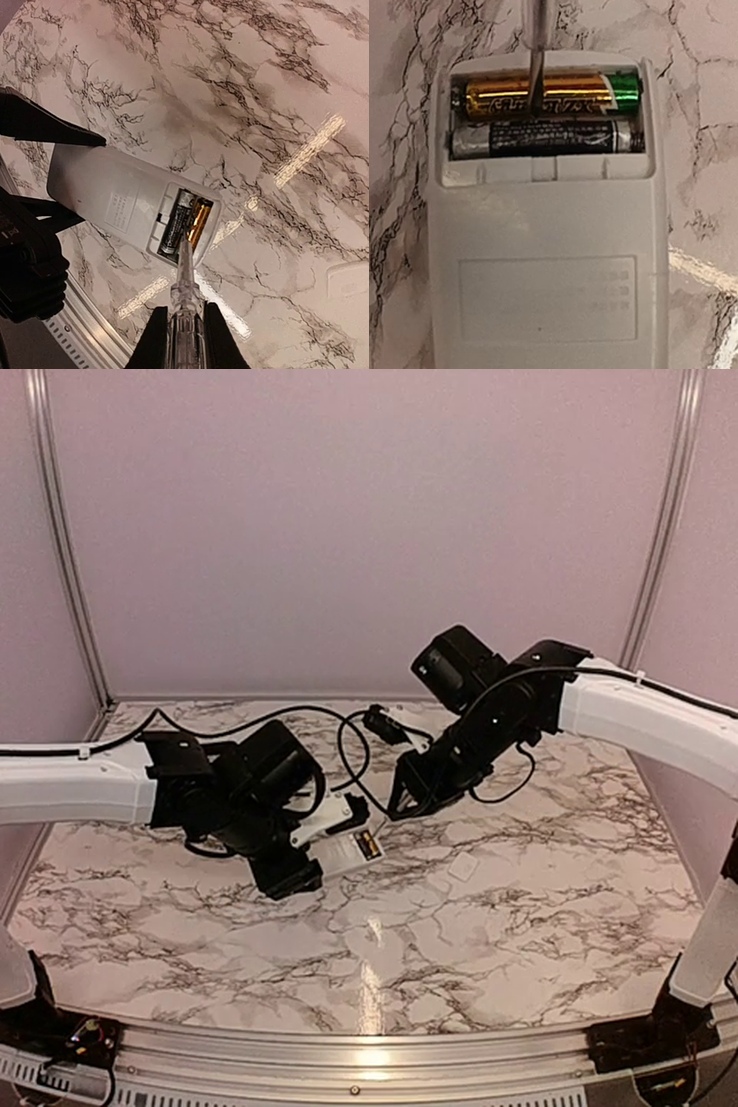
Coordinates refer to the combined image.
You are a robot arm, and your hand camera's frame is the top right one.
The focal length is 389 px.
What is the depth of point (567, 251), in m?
0.079
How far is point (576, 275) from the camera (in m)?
0.078
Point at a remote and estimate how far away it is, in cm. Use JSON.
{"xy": [548, 328], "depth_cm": 7.8}
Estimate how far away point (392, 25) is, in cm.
23.0
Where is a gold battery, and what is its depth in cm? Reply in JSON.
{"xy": [554, 92], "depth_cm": 8.3}
